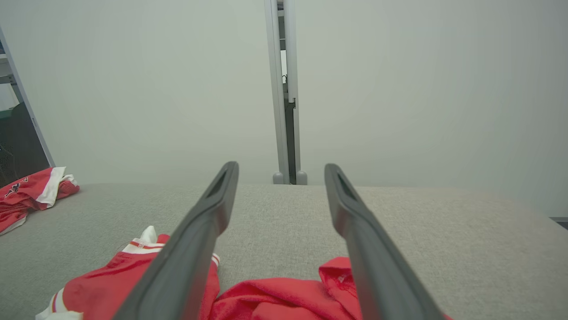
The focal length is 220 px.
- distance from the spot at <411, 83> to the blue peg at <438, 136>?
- Not in frame
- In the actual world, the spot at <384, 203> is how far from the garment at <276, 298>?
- About 10.1 inches
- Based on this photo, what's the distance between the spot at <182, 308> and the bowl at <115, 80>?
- No bowl visible
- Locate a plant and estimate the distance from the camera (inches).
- Not in this picture
